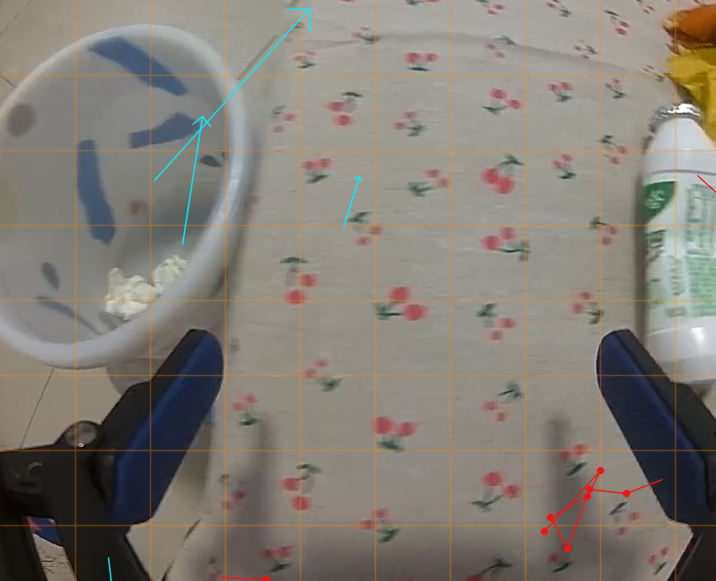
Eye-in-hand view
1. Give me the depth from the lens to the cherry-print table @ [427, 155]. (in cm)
The cherry-print table @ [427, 155] has a depth from the camera of 18.0 centimetres.
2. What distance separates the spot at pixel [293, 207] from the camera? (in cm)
Along the camera's viewing axis, the spot at pixel [293, 207] is 18.5 centimetres out.
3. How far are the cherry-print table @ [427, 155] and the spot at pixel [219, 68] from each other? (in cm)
The straight-line distance between the cherry-print table @ [427, 155] and the spot at pixel [219, 68] is 11.6 centimetres.
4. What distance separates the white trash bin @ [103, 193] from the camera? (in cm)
Measured from the camera, the white trash bin @ [103, 193] is 32.7 centimetres away.
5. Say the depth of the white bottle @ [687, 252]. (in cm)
Measured from the camera, the white bottle @ [687, 252] is 14.2 centimetres away.
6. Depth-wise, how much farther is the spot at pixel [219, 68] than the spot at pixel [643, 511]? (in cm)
Subtracting the depth of the spot at pixel [643, 511] from that of the spot at pixel [219, 68] gives 6.2 centimetres.
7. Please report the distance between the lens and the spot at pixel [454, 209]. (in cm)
From where the picture was taken, the spot at pixel [454, 209] is about 17.4 centimetres away.
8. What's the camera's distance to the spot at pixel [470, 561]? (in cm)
The spot at pixel [470, 561] sits 14.5 centimetres from the camera.
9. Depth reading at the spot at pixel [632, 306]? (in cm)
In camera coordinates, the spot at pixel [632, 306] has a depth of 16.2 centimetres.
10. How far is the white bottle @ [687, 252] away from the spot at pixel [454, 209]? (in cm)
The segment joining the white bottle @ [687, 252] and the spot at pixel [454, 209] has a length of 9.4 centimetres.
